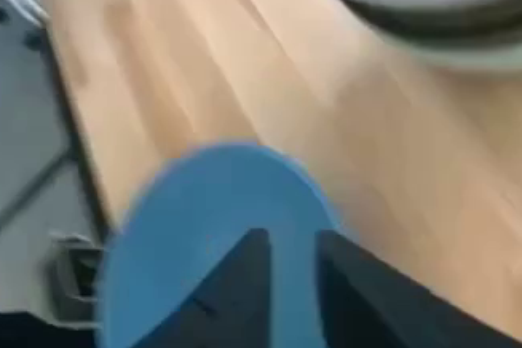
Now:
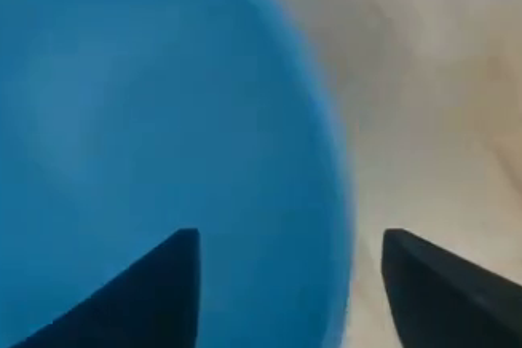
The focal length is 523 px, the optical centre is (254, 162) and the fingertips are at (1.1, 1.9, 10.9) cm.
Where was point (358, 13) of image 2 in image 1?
[379, 221]
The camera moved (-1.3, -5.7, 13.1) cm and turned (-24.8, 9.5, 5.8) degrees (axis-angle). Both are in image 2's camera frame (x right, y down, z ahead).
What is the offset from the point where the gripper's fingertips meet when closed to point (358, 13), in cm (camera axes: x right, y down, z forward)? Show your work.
In image 1: (379, 221)
Lens distortion: small
Corrected for the turn = (379, 221) rotated by (24.8, -9.5, -5.8) degrees = (286, -19)
Disparity in x = 286 − 358 = -72 px
Pixels from centre = 286 − 254 = 32 px
Depth = (focal length × move right − pixels from centre × move ahead) ÷ disparity = (523 × (-1.3) − 32 × 13.1) ÷ (-72) = (-679.9 − 419.2) ÷ (-72) = -1099.1 ÷ (-72) = 15.3 cm
Right of the camera = (x − centre x) × depth ÷ focal length = (358 − 254) × 15.3 ÷ 523 = 3.0 cm
Down from the camera = (y − centre y) × depth ÷ focal length = (13 − 162) × 15.3 ÷ 523 = -4.4 cm
From the fingertips = (right, down, depth) − fingertips = (3.0, -4.4, 15.3) − (1.1, 1.9, 10.9) = (1.9, -6.3, 4.4) cm
Between the fingers? no
